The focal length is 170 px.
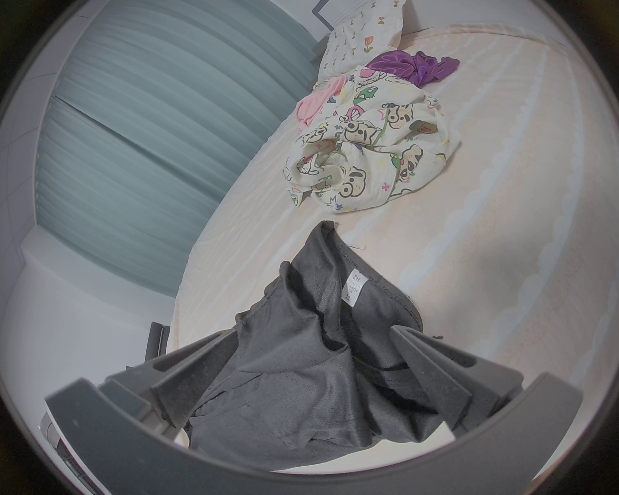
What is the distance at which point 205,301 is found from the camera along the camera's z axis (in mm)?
436

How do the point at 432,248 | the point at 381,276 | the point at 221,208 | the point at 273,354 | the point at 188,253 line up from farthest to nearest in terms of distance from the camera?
the point at 188,253, the point at 221,208, the point at 273,354, the point at 381,276, the point at 432,248

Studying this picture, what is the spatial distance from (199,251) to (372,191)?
0.974 metres

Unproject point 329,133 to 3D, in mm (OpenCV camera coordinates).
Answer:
(24, -137, 176)

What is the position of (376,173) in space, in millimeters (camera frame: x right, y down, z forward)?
(74, -81, 167)

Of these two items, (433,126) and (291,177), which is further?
(291,177)

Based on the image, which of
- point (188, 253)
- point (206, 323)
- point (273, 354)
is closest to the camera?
point (273, 354)

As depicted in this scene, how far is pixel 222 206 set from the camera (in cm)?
93.8

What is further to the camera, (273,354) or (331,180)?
(331,180)

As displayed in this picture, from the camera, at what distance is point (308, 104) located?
298mm

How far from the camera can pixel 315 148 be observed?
7.72 inches

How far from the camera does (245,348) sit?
0.662ft

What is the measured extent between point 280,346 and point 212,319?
0.929ft

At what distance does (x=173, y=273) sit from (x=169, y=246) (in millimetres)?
454

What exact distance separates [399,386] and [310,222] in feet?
0.693

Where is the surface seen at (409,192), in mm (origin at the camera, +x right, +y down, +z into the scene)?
(102, -56, 150)

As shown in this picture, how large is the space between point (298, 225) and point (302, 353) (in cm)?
17.9

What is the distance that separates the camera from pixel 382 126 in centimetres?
17.0

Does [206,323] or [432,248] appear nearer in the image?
[432,248]

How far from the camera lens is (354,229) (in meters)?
0.181

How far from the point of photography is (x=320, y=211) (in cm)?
23.5

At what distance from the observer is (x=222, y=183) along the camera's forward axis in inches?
52.59

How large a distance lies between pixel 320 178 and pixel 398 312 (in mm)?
182
